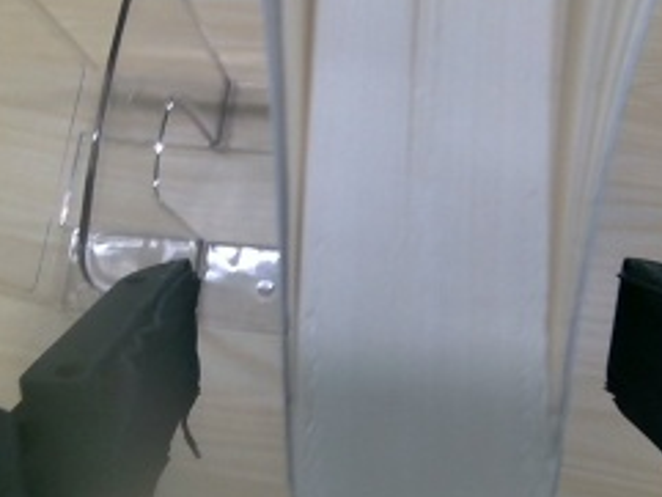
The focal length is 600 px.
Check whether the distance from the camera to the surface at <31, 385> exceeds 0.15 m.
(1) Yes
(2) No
(2)
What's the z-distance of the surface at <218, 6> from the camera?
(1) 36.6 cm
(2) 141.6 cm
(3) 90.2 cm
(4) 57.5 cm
(1)
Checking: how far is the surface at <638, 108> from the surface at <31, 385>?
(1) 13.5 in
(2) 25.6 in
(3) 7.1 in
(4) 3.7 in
(1)
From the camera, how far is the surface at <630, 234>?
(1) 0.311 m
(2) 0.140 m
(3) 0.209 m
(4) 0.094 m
(1)
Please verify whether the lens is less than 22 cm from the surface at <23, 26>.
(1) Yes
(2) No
(2)
